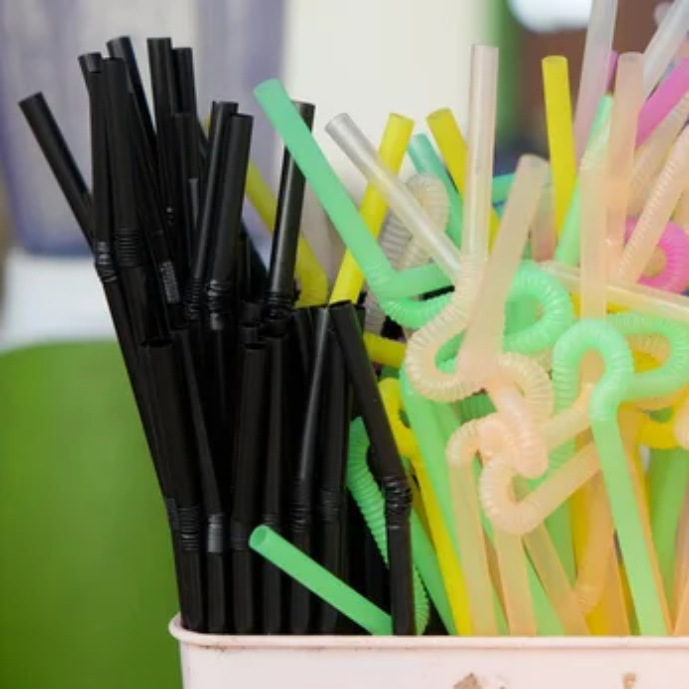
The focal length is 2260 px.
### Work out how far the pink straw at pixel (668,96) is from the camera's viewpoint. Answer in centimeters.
52.8 centimeters

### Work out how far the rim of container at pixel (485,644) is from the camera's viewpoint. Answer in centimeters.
49.0 centimeters

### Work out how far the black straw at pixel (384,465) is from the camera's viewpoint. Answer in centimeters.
49.1 centimeters

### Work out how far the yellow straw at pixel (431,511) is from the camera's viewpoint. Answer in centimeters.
51.4 centimeters

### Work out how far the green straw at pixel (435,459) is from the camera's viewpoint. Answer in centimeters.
49.9 centimeters

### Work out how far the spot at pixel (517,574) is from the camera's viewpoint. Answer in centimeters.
49.7 centimeters

